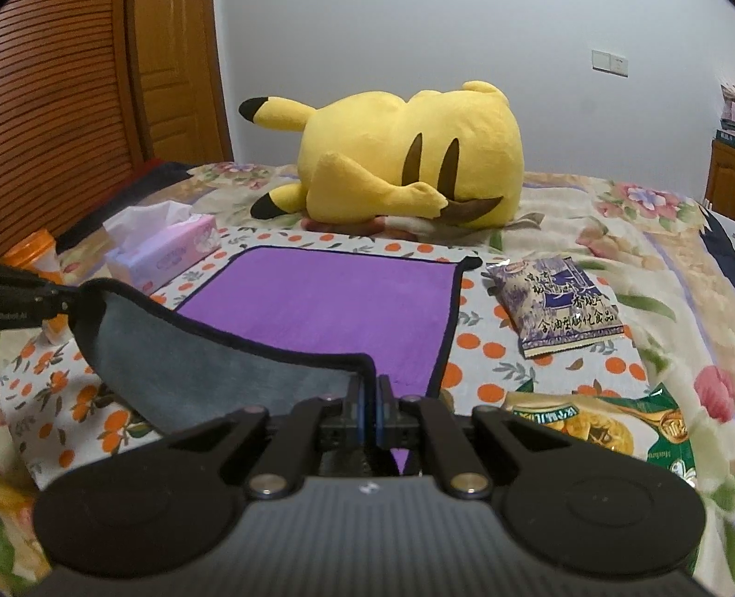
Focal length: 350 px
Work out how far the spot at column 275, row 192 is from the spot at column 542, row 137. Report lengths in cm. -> ~121 centimetres.
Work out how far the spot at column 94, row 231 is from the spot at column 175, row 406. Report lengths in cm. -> ~69 centimetres.
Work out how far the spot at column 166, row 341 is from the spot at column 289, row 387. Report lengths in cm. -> ~10 centimetres.
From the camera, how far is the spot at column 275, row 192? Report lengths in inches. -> ~25 inches.
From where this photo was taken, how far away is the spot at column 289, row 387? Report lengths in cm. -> ~16 centimetres.
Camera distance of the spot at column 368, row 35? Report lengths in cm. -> ~123 centimetres.
